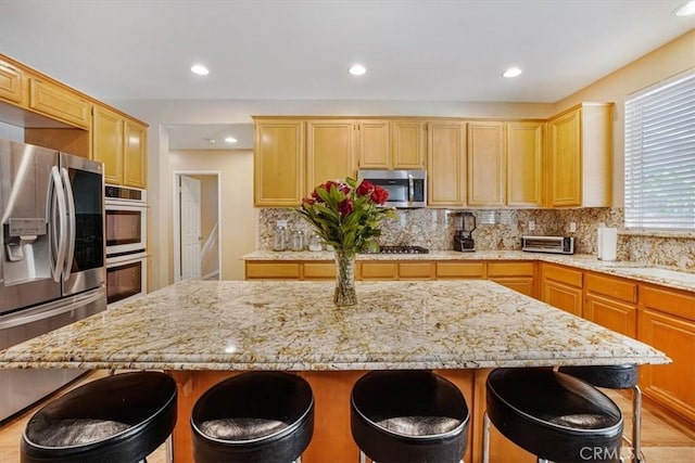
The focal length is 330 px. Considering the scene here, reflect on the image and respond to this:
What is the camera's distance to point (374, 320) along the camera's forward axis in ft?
4.25

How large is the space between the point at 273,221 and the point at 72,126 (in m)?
2.03

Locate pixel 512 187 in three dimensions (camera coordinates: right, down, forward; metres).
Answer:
(1.87, -0.51, 3.73)

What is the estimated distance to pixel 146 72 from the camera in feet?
10.1

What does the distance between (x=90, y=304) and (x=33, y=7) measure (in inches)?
82.9

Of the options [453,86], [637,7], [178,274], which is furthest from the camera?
[178,274]

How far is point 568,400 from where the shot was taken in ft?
3.51

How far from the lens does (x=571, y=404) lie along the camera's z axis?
1052 mm

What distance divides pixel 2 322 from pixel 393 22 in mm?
3172

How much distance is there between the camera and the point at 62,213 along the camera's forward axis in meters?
2.31

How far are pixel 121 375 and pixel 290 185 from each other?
268 centimetres

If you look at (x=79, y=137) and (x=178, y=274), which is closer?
(x=79, y=137)

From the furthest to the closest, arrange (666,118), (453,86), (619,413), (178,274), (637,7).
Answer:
1. (178,274)
2. (453,86)
3. (666,118)
4. (637,7)
5. (619,413)

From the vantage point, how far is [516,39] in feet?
8.27

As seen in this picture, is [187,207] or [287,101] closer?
[287,101]

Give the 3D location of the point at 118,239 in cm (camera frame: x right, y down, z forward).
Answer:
(-212, 7, 304)

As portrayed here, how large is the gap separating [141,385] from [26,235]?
174 cm

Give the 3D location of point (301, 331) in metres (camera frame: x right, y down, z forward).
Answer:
(-0.16, 0.36, 1.17)

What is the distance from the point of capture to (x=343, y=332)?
1157mm

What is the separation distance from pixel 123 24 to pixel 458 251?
12.1ft

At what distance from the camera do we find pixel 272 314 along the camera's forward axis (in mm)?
1375

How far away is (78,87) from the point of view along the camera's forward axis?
343 cm

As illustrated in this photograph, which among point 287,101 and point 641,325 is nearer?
point 641,325
